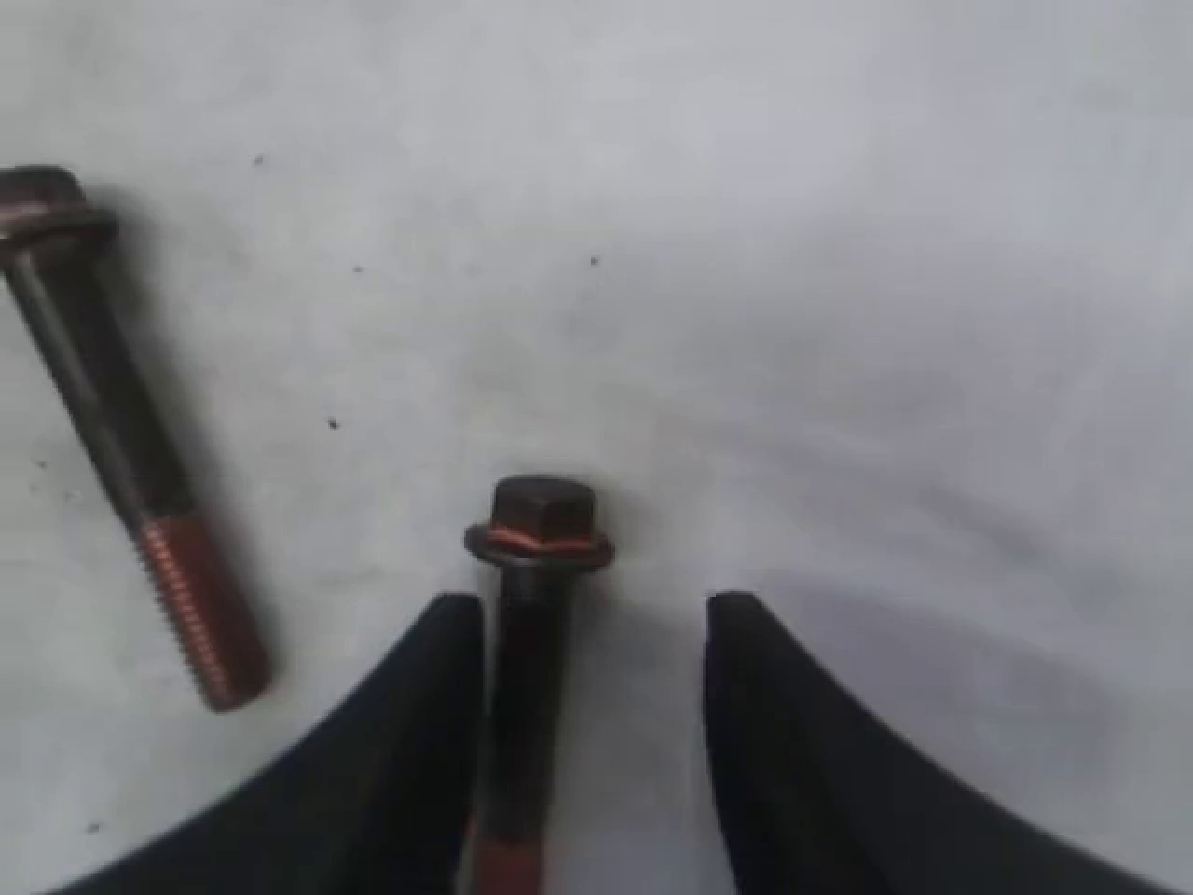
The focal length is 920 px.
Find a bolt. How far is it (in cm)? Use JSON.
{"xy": [56, 234], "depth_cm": 12.0}
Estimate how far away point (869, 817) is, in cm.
7.0
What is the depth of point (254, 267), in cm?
13.2
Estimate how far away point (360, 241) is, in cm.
13.2
